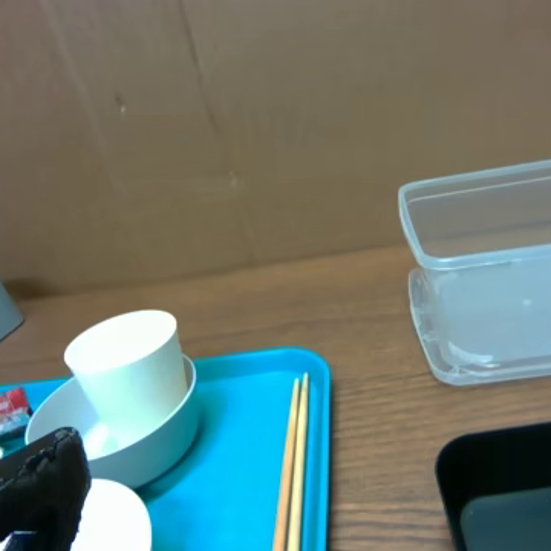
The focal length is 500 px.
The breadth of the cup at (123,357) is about 67 millimetres.
